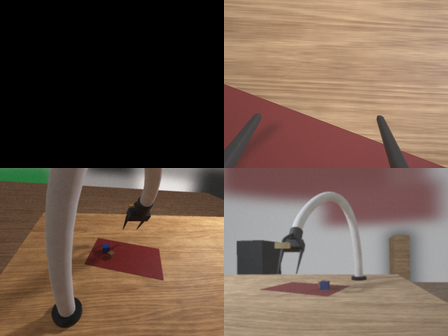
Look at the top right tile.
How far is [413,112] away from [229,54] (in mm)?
226

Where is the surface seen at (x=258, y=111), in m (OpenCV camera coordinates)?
(-0.089, 0.031, 0.175)

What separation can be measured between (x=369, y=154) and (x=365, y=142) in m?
0.014

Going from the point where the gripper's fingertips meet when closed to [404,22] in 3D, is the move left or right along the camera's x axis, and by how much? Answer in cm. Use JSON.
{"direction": "right", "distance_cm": 9.3}

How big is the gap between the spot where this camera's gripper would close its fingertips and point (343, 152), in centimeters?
9.9

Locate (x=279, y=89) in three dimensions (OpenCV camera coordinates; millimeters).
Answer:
(-66, 6, 178)

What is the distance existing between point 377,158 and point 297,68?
0.457ft

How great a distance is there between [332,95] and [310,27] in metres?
0.084

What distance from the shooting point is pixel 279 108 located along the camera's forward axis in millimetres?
176

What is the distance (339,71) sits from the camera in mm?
180

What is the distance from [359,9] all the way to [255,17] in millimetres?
124

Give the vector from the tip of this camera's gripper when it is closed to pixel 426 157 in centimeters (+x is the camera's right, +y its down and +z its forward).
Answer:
(11.7, 6.5, 8.1)

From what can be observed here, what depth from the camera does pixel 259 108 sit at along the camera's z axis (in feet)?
0.575

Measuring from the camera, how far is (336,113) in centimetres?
17.8

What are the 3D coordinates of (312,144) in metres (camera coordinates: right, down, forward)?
(-0.026, 0.070, 0.175)

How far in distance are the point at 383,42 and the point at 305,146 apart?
15.2 cm

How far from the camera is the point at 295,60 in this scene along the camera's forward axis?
179 mm

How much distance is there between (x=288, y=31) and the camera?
7.08 inches

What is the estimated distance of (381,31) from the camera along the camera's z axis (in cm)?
18.2

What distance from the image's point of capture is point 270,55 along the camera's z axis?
0.587 ft

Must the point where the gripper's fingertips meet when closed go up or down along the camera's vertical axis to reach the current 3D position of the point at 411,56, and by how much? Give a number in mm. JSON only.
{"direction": "up", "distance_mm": 53}

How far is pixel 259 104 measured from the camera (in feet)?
0.575
